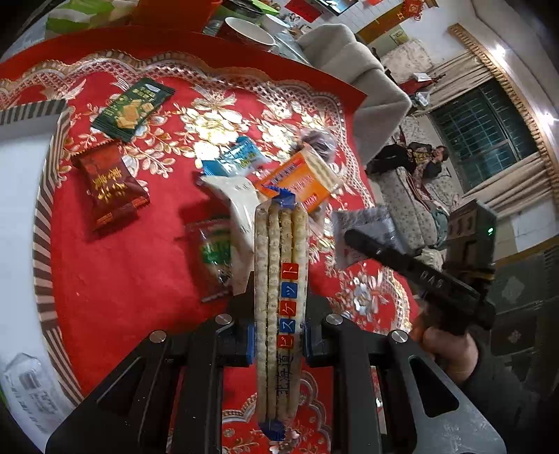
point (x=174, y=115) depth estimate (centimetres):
20
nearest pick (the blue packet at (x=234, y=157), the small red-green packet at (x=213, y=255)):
small red-green packet
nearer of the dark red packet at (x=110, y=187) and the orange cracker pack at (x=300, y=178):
dark red packet
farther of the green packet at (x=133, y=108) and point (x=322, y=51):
point (x=322, y=51)
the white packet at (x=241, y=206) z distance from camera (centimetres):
16
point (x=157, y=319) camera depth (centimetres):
14
